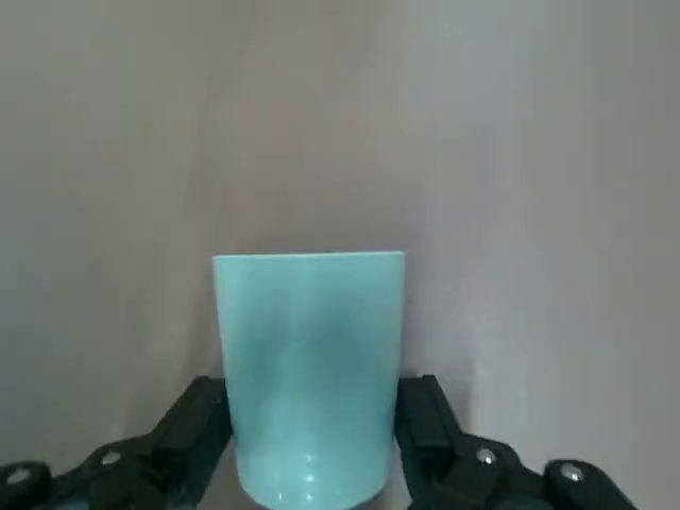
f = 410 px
**Looking at this photo, what's the depth of the spot at (550, 301) (m)?**
Roughly 0.183 m

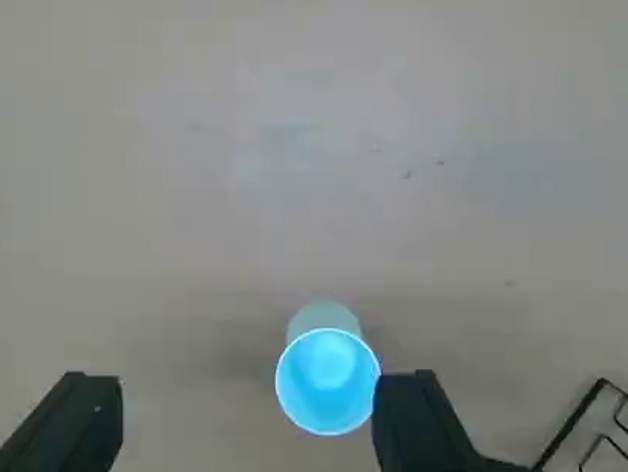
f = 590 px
**Looking at this photo, what's the depth of the blue cup near (328, 380) (m)?**
Roughly 0.532 m

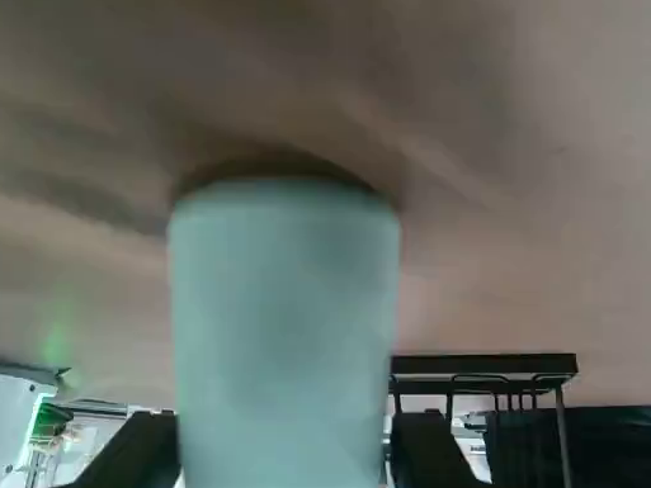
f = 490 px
**Looking at this photo, what's the depth of the green cup near (286, 325) (m)?**
Roughly 0.116 m

